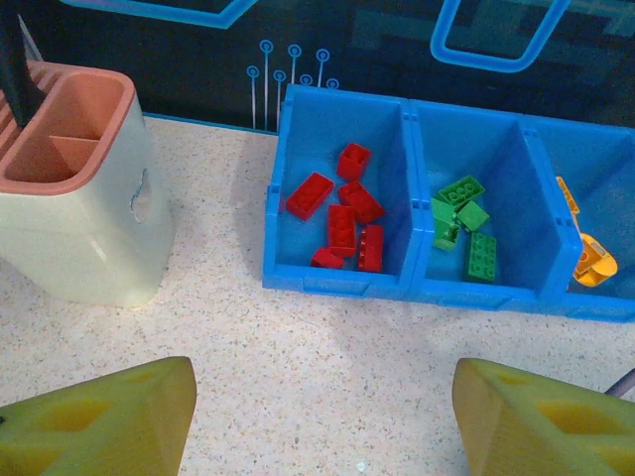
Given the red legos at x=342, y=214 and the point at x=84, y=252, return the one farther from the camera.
The red legos at x=342, y=214.
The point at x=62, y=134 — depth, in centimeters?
30.6 cm.
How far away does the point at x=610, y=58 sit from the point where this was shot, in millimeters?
462 mm.
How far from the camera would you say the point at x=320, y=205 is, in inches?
20.2 in.
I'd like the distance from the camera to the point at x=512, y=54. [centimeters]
47.1 cm.
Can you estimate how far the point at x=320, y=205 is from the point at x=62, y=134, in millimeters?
297 mm.
